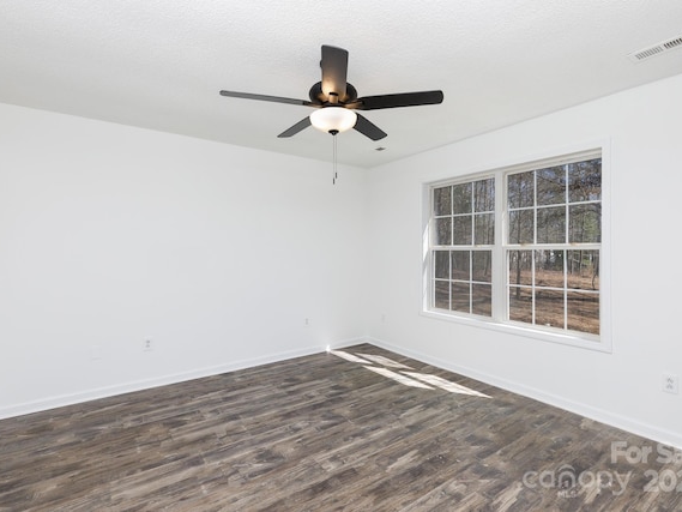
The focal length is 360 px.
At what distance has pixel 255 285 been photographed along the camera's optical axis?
4.49 meters

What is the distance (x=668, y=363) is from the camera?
2.58 meters

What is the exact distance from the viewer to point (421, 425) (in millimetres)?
2920

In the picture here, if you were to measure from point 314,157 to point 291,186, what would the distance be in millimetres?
499

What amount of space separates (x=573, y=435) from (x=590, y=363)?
64 cm

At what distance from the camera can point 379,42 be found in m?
2.17

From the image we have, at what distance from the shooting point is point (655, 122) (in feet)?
8.67

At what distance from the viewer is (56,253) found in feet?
11.1

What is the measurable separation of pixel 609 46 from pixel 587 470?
2668mm

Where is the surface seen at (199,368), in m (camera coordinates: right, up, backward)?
(-1.58, -1.26, -4.10)

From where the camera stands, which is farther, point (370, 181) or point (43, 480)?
point (370, 181)

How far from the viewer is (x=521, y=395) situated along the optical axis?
3444mm

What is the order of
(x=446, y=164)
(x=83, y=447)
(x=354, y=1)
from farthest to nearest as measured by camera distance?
1. (x=446, y=164)
2. (x=83, y=447)
3. (x=354, y=1)

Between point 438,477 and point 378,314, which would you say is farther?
point 378,314

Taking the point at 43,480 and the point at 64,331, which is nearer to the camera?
the point at 43,480

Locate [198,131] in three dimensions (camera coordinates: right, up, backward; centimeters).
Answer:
(-149, 130, -382)

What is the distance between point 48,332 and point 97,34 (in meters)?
2.62

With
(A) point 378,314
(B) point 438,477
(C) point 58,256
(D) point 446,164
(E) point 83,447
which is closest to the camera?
(B) point 438,477

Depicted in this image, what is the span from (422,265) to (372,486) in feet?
9.42

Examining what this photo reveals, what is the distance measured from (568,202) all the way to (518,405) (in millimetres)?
1915

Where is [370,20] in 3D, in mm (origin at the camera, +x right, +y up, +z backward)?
(164, 1280, -1971)

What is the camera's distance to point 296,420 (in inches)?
120

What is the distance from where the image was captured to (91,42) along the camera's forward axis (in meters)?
2.22
